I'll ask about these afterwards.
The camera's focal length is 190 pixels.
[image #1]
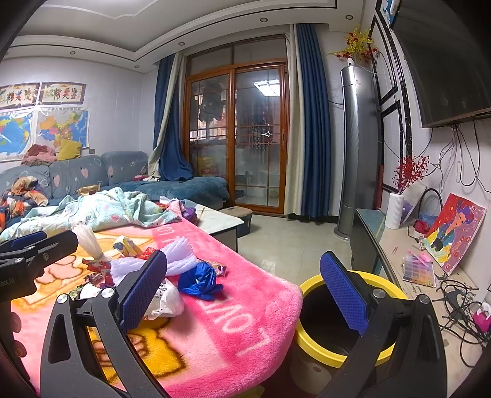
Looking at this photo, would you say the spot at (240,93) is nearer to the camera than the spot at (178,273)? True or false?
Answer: False
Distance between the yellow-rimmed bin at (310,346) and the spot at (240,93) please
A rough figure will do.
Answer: 289 cm
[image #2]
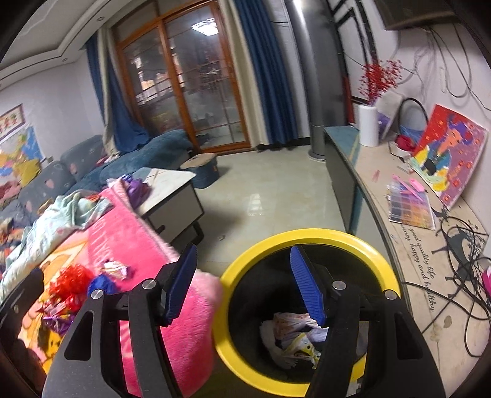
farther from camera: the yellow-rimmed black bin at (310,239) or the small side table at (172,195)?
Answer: The small side table
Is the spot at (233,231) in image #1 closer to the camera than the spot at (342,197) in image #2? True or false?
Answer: False
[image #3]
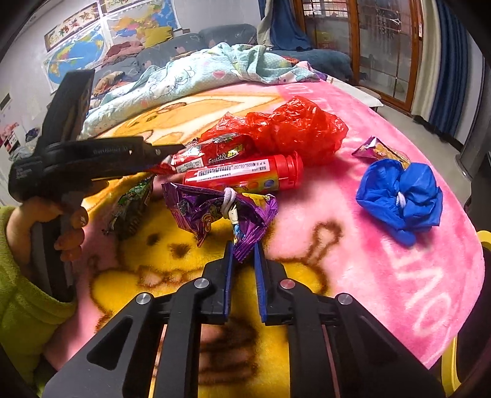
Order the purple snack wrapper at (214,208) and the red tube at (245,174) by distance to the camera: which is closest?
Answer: The purple snack wrapper
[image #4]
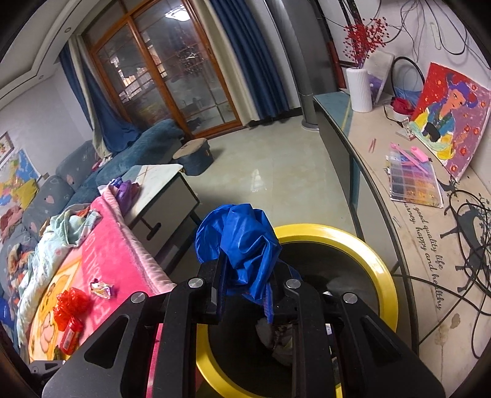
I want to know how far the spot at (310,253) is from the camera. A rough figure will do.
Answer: 28 cm
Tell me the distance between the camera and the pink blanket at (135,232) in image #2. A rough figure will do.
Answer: 35 cm
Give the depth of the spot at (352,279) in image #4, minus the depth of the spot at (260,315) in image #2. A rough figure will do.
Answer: -11 cm
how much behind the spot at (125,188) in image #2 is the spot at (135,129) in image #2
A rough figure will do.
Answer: 148 cm
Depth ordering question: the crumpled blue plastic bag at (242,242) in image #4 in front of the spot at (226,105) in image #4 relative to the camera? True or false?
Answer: True
